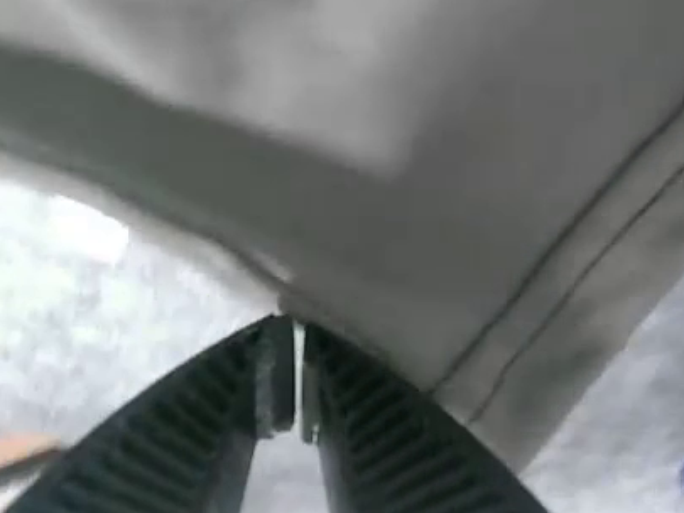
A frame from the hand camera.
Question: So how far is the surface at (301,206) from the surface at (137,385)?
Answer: Approximately 90 mm.

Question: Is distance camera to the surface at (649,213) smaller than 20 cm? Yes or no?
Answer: yes

